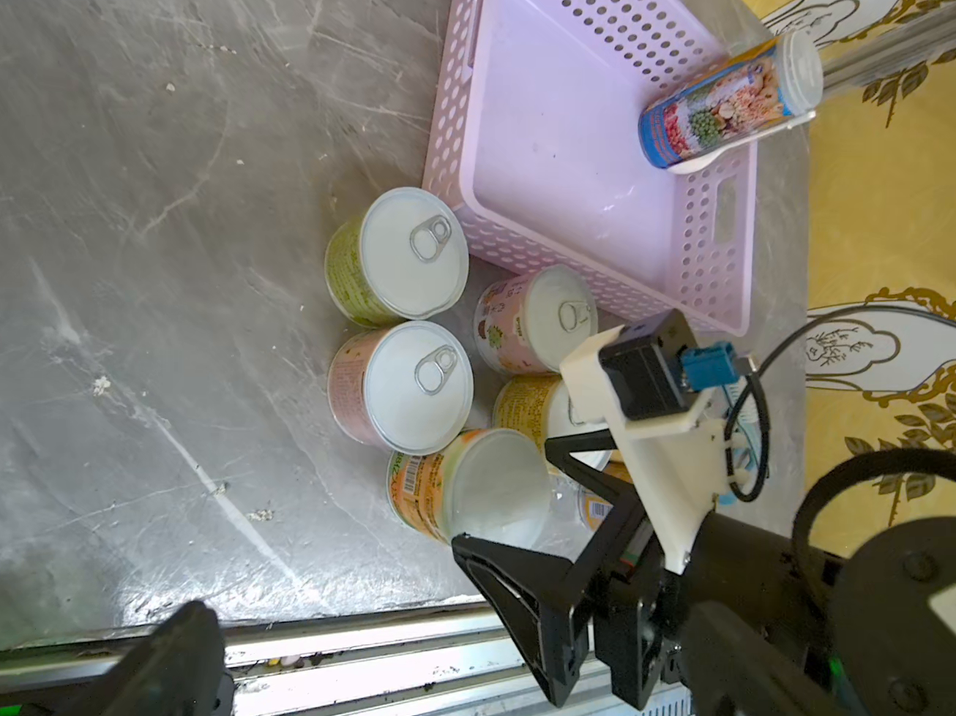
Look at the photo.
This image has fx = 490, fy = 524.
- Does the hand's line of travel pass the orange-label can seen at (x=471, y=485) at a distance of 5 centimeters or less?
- No.
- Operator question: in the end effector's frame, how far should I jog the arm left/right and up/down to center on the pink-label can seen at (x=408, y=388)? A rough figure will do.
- 2 centimeters to the left / 6 centimeters down.
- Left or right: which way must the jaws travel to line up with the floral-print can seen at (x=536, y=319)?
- Right.
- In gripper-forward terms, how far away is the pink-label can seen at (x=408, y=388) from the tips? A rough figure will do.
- Approximately 19 centimeters.
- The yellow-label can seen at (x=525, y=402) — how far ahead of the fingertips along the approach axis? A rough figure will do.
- Approximately 25 centimeters.
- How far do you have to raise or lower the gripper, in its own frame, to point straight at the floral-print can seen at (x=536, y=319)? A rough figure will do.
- 5 centimeters down.
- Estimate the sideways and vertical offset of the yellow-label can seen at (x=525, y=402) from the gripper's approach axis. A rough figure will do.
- 6 centimeters to the right / 11 centimeters down.
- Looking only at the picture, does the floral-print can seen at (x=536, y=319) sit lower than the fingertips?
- No.
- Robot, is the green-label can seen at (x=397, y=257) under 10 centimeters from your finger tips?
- No.
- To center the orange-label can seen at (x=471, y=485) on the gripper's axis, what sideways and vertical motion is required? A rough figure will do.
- 2 centimeters to the right / 10 centimeters down.
